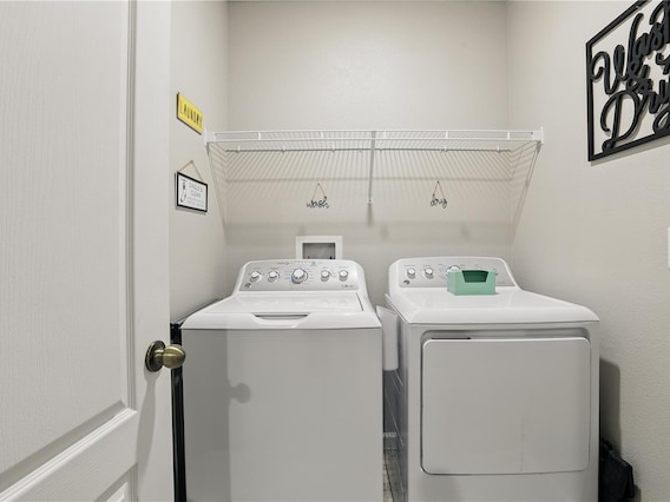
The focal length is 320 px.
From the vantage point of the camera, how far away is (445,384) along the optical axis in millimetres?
1115

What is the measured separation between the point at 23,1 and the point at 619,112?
1.68 metres

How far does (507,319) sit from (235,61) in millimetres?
2120

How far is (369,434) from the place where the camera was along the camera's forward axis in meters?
1.15

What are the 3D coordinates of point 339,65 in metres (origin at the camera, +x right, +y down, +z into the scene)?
(0.03, -1.17, 2.01)

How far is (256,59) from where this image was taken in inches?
80.6

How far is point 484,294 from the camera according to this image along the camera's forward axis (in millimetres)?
1512

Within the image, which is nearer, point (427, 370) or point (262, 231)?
point (427, 370)

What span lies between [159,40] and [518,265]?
2013 mm

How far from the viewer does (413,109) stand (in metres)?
2.01

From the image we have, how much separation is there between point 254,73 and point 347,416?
2.02 metres

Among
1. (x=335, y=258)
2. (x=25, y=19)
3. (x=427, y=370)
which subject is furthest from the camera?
(x=335, y=258)

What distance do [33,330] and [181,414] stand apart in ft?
3.05

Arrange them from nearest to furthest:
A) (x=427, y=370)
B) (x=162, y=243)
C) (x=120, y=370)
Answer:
1. (x=120, y=370)
2. (x=162, y=243)
3. (x=427, y=370)

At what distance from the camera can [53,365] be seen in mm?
499

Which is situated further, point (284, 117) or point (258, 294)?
point (284, 117)

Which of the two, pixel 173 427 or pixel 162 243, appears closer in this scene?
pixel 162 243

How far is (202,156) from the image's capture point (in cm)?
171

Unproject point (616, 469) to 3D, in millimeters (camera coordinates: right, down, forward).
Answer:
(1016, 789, 1120)

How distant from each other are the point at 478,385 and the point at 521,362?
0.57 feet

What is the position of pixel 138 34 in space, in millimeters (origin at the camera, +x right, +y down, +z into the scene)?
(-416, -461, 697)

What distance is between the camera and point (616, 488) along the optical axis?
1.10 m

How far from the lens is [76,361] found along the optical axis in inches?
21.3
